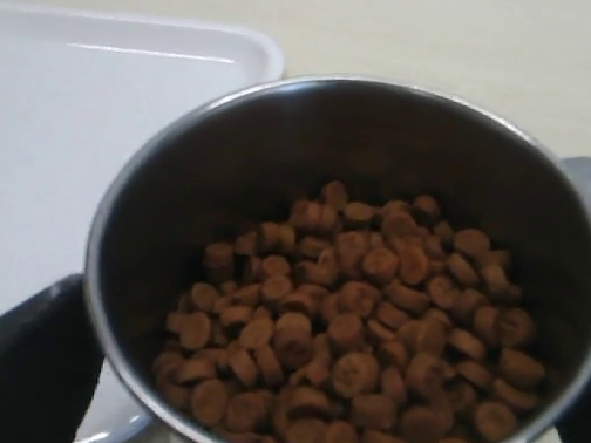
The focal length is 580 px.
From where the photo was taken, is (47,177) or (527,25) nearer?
(47,177)

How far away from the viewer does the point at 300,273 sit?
0.124 meters

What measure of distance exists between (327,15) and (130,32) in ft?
0.361

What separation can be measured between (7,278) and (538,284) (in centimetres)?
16.5

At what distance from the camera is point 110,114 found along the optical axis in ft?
0.847

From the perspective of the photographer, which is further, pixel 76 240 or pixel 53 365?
pixel 76 240

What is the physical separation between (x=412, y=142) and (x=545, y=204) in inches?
1.25

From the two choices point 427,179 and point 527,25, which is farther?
point 527,25

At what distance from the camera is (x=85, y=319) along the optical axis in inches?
4.33

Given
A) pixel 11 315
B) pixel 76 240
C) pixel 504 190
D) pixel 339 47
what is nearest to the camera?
pixel 11 315

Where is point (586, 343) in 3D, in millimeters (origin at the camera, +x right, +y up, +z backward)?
(49, -21, -100)

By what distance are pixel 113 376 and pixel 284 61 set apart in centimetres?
17.5

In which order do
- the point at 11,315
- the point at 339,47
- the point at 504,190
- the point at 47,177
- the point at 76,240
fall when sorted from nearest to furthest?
the point at 11,315 < the point at 504,190 < the point at 76,240 < the point at 47,177 < the point at 339,47

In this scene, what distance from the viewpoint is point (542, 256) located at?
0.115 m

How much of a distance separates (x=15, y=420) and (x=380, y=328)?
0.209 feet

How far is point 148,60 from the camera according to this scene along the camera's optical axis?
0.946 feet

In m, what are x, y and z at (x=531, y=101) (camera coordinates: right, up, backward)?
(0.112, 0.057, -0.272)

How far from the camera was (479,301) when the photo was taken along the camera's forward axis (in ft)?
0.384

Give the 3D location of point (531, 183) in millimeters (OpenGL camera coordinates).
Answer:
(47, 8, -116)

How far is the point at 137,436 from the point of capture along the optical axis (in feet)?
0.527

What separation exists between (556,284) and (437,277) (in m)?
0.022

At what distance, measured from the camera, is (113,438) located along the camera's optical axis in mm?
159

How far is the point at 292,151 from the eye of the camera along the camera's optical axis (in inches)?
5.24
